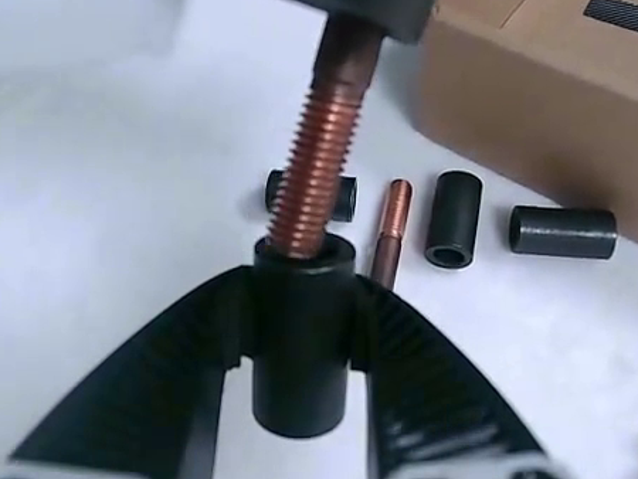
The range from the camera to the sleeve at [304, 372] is 129 millimetres.
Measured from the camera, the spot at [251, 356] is 134 millimetres away.
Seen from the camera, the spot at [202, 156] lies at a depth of 274 millimetres.
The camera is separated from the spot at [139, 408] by 94 millimetres.
